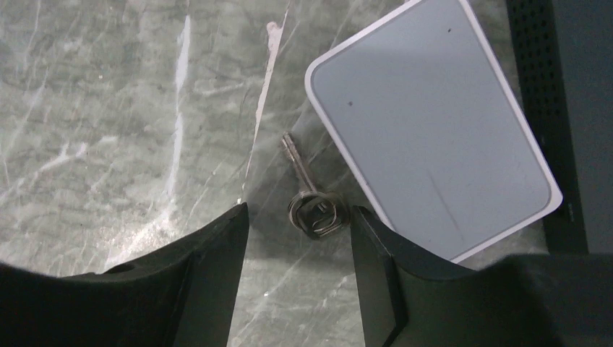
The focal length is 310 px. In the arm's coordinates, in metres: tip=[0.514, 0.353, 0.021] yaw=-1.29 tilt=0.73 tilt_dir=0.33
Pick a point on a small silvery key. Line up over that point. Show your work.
Small silvery key: pixel (318, 211)
Going straight down, the gripper lands at: (300, 209)
Gap right in the picture ≈ 0.009 m
Gap up in the picture ≈ -0.001 m
Picture right, in the arm's axes = (cos(yaw), sin(yaw)) = (cos(-1.29), sin(-1.29)) = (0.277, -0.961)
Picture up, in the arm's axes = (-sin(yaw), cos(yaw)) = (0.961, 0.277)
Move = gap right * picture right + gap up * picture up = 0.009 * (0.277, -0.961) + (-0.001) * (0.961, 0.277) = (0.002, -0.009) m
Goal = tip + move = (0.514, 0.353) + (0.002, -0.009) = (0.516, 0.344) m
Length of the move = sqrt(0.002^2 + (-0.009)^2) = 0.009 m
Lined up to begin with (within 0.02 m)? 0.009 < 0.02, so yes
